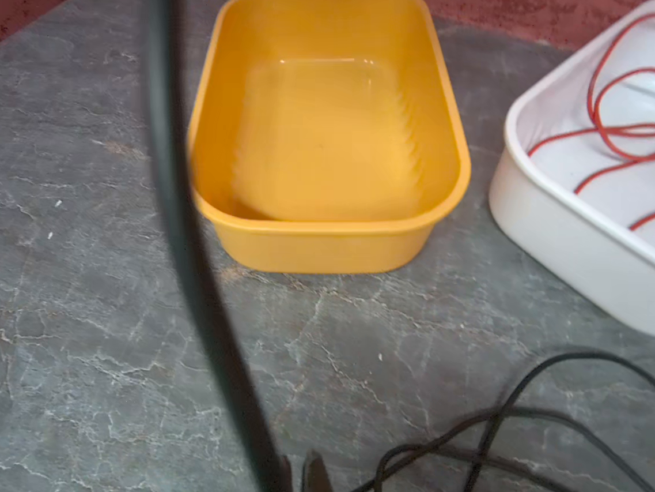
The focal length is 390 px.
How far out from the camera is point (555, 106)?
0.301 meters

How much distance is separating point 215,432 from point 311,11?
32.5 centimetres

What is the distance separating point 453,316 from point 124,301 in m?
0.211

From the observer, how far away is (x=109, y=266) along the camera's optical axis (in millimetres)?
258

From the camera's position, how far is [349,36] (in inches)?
14.25

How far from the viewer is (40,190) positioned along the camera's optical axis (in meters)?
0.293

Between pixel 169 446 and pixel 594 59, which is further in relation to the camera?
pixel 594 59

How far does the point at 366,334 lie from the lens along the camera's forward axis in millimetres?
240

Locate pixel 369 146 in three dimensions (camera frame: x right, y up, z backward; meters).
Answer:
(0.032, 0.074, -0.322)

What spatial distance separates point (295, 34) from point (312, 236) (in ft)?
0.780

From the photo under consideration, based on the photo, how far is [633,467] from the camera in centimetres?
20.8

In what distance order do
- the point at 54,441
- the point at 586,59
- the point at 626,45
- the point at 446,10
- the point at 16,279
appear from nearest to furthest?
the point at 54,441 → the point at 16,279 → the point at 586,59 → the point at 626,45 → the point at 446,10

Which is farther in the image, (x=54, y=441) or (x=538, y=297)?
(x=538, y=297)

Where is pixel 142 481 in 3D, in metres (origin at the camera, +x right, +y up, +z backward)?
(-0.097, -0.115, -0.191)

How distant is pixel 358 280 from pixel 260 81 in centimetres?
21.0

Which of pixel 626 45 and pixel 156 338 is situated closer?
pixel 156 338

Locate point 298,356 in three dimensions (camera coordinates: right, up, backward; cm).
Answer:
(-1.9, -6.2, -23.0)

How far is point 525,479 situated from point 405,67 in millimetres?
287

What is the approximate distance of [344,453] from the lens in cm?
20.3

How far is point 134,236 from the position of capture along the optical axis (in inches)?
10.70

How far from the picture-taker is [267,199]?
29.0 cm

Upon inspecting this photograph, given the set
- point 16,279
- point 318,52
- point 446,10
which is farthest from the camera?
point 446,10

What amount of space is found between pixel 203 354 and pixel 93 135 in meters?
0.226
